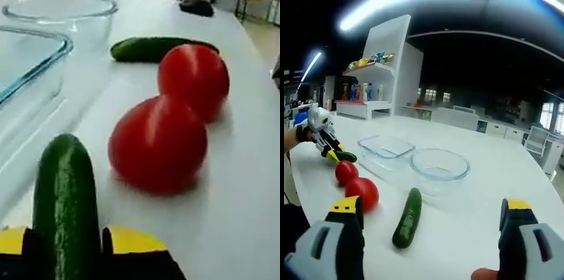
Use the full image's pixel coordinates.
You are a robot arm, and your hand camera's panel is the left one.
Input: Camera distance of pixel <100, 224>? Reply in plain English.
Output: 15.9 cm, roughly.
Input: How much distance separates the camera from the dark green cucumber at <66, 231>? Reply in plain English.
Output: Around 9.7 cm.
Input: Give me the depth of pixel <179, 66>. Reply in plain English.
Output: It's about 22.1 cm away.
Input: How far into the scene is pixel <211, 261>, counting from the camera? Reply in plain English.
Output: It's roughly 15.0 cm from the lens.
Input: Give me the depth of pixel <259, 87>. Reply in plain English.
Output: Estimated at 33.8 cm.
